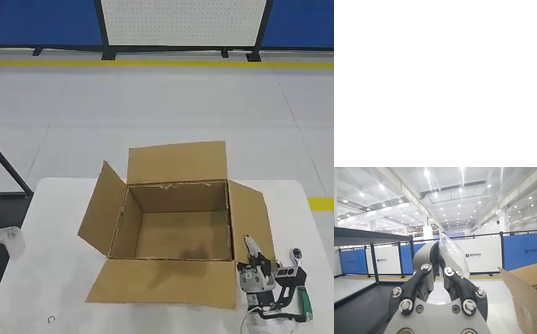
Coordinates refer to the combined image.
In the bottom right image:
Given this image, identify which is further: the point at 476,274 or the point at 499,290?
the point at 476,274

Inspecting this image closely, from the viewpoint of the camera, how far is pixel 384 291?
576 mm

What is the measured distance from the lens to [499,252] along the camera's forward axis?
6.955 feet

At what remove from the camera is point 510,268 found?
82.46 inches

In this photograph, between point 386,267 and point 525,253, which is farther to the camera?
point 386,267

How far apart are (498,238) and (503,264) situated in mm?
686

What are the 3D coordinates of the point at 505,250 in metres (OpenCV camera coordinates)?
(1.776, 0.016, 2.090)

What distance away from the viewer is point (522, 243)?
77.53 inches

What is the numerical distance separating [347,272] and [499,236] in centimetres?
511.1

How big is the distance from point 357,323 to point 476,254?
2.393 metres

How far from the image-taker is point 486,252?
2.192 m

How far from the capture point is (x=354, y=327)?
0.291 m

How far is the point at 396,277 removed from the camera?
2.728 metres

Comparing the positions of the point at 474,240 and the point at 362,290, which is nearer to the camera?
the point at 362,290

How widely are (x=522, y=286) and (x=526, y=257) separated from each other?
2.741 metres

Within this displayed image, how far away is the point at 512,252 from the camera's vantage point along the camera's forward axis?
205.2 cm

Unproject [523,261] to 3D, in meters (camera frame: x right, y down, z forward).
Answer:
(2.248, 0.295, 1.997)
